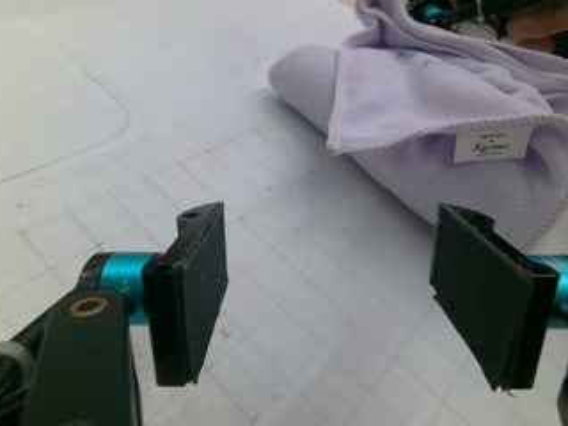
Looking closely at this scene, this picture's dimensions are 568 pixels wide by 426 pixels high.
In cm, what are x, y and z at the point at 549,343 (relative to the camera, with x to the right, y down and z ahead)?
(12.9, 6.3, 18.3)

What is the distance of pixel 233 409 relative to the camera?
13.3 cm

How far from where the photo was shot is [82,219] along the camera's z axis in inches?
6.79

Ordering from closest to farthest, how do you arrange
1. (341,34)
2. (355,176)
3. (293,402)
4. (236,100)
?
(293,402), (355,176), (236,100), (341,34)

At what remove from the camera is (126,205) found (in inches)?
7.20

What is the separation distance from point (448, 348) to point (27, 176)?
20.8 cm

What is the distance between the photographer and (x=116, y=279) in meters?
0.08

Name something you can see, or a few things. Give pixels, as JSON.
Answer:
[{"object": "towel", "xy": [449, 98]}]

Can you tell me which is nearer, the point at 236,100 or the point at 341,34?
the point at 236,100

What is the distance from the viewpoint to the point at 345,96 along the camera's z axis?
0.696 ft

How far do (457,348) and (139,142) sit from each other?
0.19 metres

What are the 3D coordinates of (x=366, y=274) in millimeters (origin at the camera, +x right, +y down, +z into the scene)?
(40, 30, 187)

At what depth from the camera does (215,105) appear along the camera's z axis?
0.26 m

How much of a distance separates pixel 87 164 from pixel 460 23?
251 mm

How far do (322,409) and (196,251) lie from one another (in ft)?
0.30

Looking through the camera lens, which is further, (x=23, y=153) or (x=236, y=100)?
(x=236, y=100)

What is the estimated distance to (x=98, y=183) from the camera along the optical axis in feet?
0.62

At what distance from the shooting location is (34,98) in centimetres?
21.9
